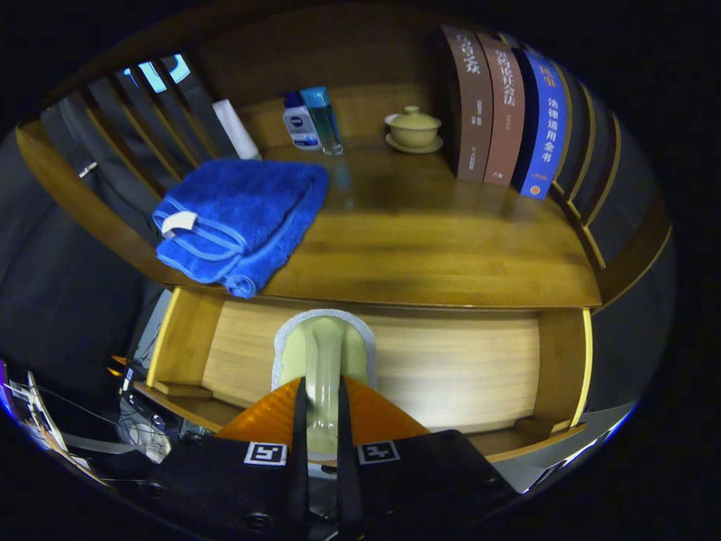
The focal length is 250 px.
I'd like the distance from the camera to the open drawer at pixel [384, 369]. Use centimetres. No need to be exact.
28
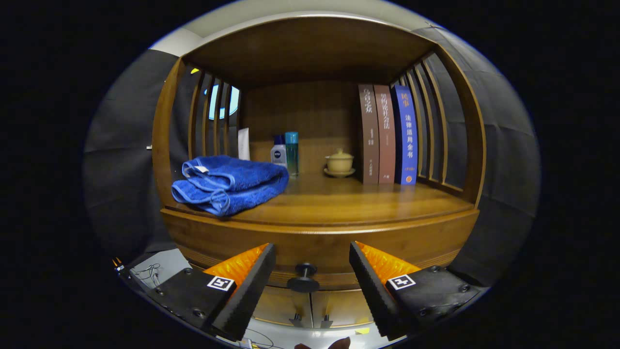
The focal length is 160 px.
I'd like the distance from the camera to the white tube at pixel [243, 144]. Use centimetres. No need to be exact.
43
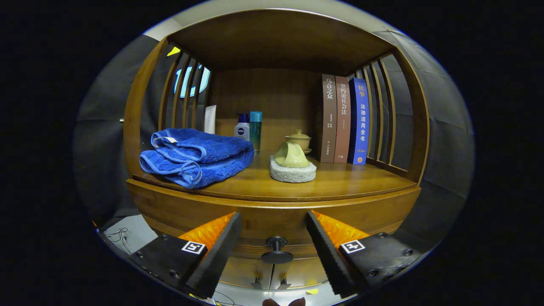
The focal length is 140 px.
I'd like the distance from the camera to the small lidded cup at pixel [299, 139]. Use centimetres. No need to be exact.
38
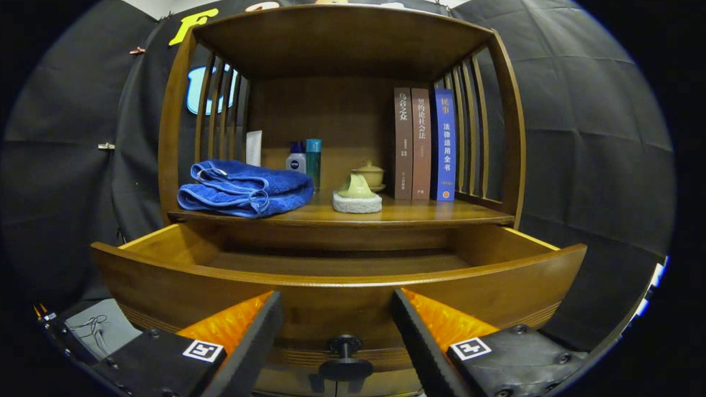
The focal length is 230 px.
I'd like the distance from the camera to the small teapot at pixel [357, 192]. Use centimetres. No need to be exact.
35
